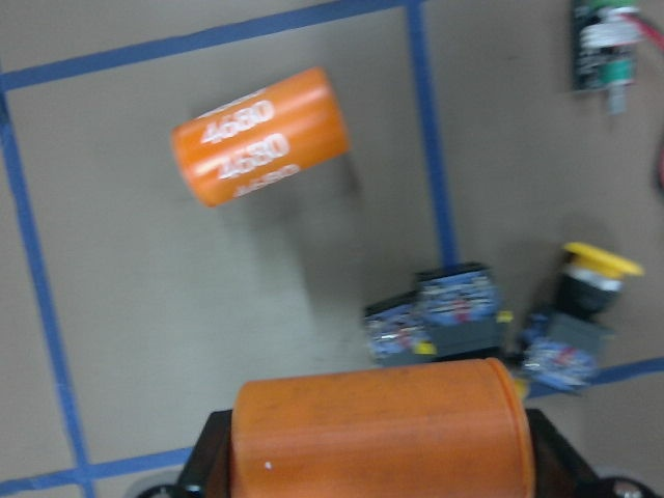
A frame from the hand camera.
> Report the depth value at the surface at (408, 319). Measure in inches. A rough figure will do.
~10 in
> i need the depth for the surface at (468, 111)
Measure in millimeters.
~276 mm
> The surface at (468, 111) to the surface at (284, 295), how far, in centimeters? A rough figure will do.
~15 cm
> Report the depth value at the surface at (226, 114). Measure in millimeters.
~236 mm
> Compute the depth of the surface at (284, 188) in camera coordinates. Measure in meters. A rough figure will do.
~0.28 m
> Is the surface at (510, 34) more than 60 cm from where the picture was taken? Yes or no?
no
